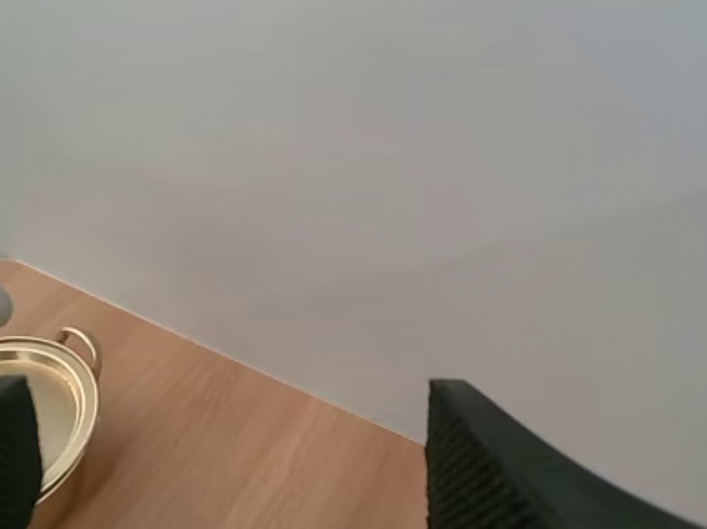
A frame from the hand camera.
**Question:** Tell me which of the pot located at (68, 409) and the spot at pixel (20, 191) sits nearer to the lens.
**Answer:** The closer one is the pot located at (68, 409).

**Question:** Length of the straight line joining the spot at pixel (80, 31) and the pot located at (68, 409), in centimetres?
**Answer:** roughly 29.0 centimetres

**Question:** distance from the spot at pixel (20, 191) to the spot at pixel (578, 411), in centimetres?
**Answer:** approx 54.7 centimetres

**Question:** I'd like the distance from the camera to the spot at pixel (255, 24). Report lengths in centimetres.
**Answer:** 44.4 centimetres or so.

**Question:** What's the range from the camera to the spot at pixel (80, 31), in centimetres?
**Answer:** Depth: 51.5 centimetres.

**Question:** how far apart the spot at pixel (255, 24) and the spot at pixel (179, 293)
Report lengths in centimetres.
**Answer:** I'd say 29.9 centimetres.

**Question:** Would you say the spot at pixel (66, 415) or the spot at pixel (179, 293) is farther from the camera?
**Answer:** My answer is the spot at pixel (179, 293).

